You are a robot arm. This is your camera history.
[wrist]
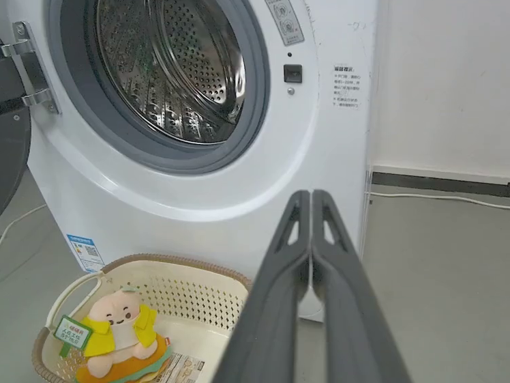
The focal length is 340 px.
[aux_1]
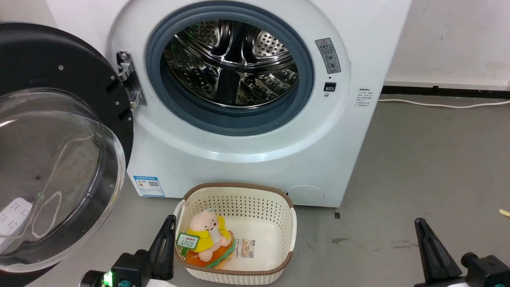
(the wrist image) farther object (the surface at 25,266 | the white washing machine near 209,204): the surface at 25,266
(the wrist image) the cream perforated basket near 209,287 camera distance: 622 mm
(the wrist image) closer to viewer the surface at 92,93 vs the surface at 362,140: the surface at 362,140
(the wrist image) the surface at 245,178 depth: 511 mm
